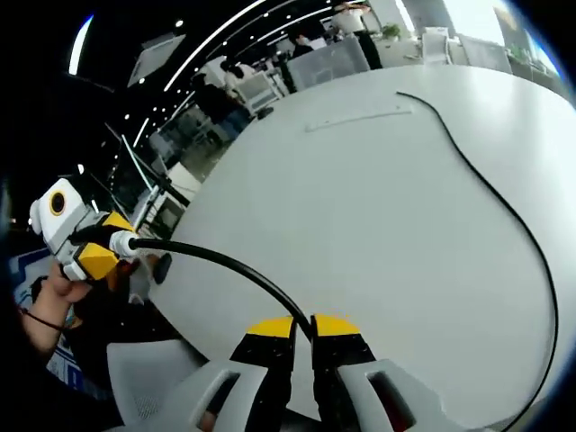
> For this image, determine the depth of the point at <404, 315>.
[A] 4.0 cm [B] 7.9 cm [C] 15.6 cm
C
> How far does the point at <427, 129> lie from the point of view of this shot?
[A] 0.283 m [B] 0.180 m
A
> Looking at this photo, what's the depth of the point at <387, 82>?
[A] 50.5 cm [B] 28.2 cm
A
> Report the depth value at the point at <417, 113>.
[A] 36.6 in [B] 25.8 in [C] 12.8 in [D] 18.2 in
C
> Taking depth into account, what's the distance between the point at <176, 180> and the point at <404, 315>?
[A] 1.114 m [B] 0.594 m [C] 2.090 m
C
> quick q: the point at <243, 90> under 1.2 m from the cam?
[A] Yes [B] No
B
